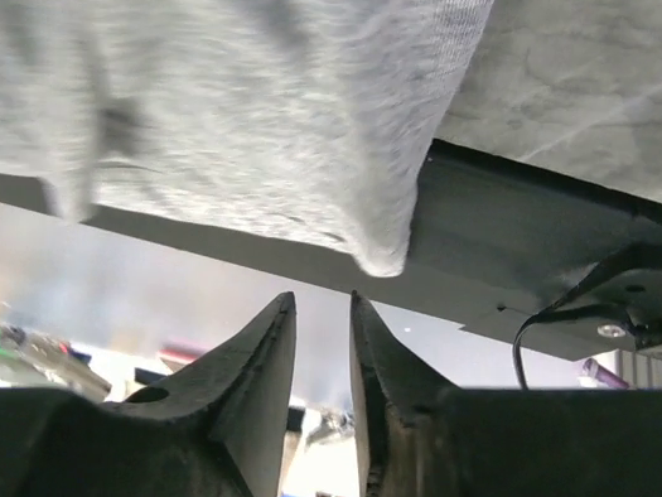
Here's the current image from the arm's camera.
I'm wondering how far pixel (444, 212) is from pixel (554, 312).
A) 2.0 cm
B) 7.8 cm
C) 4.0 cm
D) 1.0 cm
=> B
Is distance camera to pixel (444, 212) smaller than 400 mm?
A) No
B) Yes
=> B
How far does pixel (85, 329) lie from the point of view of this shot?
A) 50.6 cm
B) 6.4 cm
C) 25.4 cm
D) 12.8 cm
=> A
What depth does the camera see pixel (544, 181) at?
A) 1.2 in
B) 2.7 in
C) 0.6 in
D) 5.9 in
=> D
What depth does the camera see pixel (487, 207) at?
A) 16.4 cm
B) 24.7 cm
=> A
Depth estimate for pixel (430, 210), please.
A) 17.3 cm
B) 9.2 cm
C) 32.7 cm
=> A
